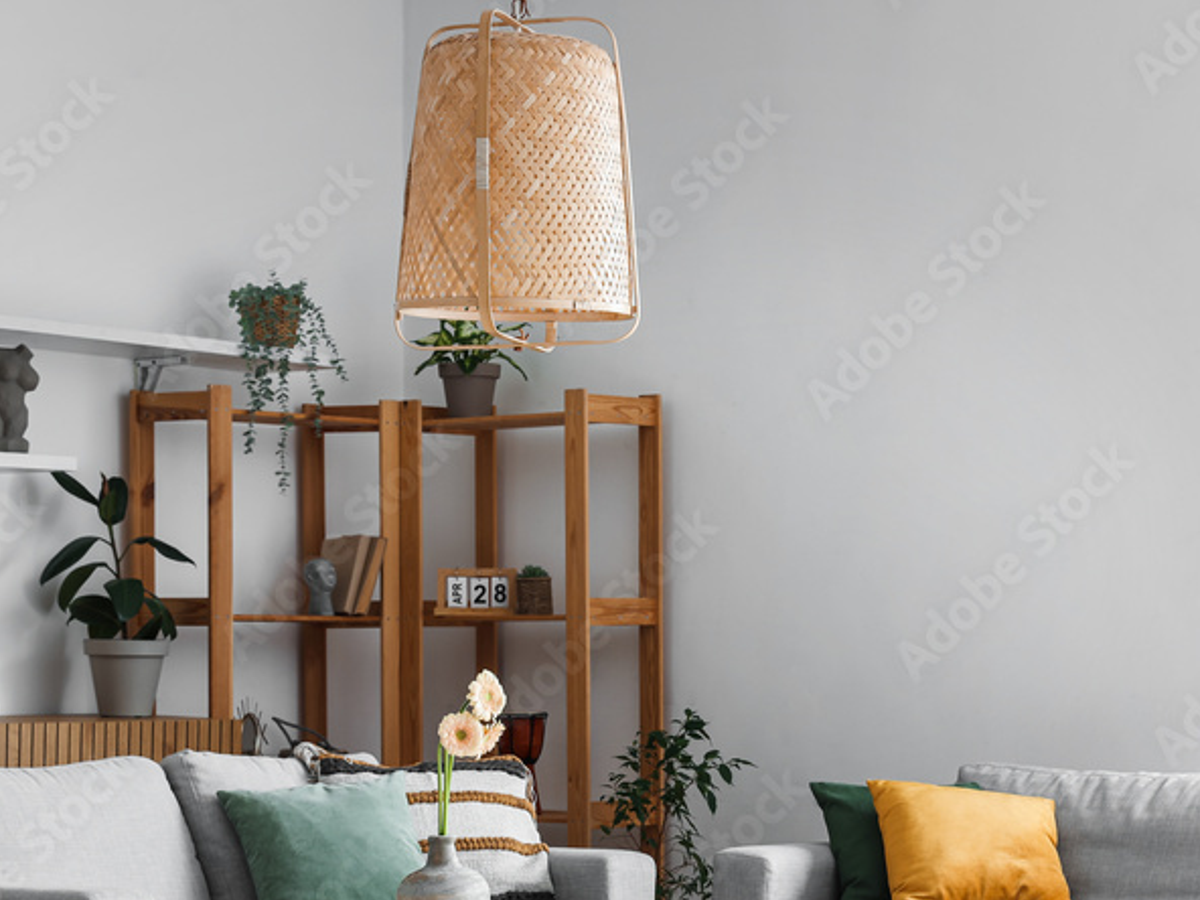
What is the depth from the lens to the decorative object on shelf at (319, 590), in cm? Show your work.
Edge pixels: (319, 557), (319, 615)
Actual size across the line of sight ≈ 16.1 cm
Size in the image = 615 - 557 = 58 px
Focal length ≈ 2270 px
Distance = focal length × actual size / size in the image = 2270 × 16.1 / 58 = 630.1 cm
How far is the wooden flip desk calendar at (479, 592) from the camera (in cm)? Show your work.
Edge pixels: (437, 592), (513, 592)
Actual size across the line of sight ≈ 21.3 cm
Size in the image = 513 - 437 = 76 px
Distance = focal length × actual size / size in the image = 2270 × 21.3 / 76 = 636.2 cm
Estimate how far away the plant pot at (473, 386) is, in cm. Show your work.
Edge pixels: (436, 367), (502, 367)
Actual size across the line of sight ≈ 18.8 cm
Size in the image = 502 - 436 = 66 px
Distance = focal length × actual size / size in the image = 2270 × 18.8 / 66 = 646.6 cm
